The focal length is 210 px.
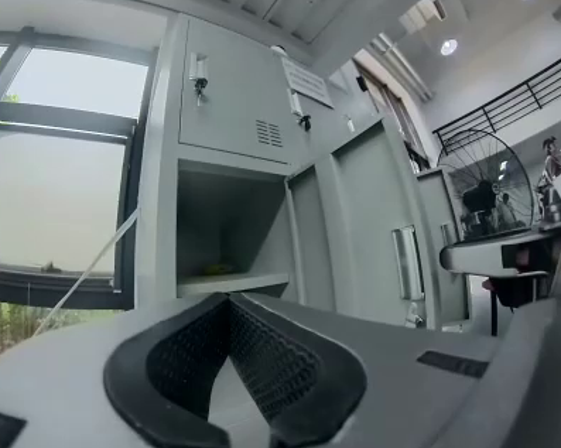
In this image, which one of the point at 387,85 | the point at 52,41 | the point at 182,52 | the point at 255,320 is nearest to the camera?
the point at 255,320

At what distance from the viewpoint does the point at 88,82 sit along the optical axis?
2.523ft

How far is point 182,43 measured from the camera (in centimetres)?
35.6

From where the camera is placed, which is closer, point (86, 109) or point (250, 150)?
point (250, 150)

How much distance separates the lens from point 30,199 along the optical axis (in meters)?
0.61

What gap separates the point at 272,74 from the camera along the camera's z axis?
530 millimetres

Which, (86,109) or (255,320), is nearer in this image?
(255,320)

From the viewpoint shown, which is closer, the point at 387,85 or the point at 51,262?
the point at 51,262

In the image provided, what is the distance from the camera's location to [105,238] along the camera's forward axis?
864 mm

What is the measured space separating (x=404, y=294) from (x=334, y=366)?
260mm

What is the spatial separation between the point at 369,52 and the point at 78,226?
18.462 ft

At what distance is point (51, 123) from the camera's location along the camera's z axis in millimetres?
598

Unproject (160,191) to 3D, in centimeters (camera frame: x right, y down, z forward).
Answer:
(-18.0, -4.6, 28.5)

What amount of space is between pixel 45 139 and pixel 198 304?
4.447ft

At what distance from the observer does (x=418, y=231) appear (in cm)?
25.0

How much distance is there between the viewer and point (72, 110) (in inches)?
25.68

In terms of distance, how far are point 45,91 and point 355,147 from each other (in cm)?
159.1

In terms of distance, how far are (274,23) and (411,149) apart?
13.122ft

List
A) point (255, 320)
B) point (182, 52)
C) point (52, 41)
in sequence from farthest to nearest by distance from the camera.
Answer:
point (52, 41) > point (182, 52) > point (255, 320)

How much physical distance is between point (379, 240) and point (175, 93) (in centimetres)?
43.3

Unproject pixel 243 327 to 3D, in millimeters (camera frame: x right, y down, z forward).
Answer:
(-16, 49, 98)

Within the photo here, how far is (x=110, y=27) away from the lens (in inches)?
27.53

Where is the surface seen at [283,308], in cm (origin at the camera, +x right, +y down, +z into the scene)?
(0.2, 3.9, 9.8)
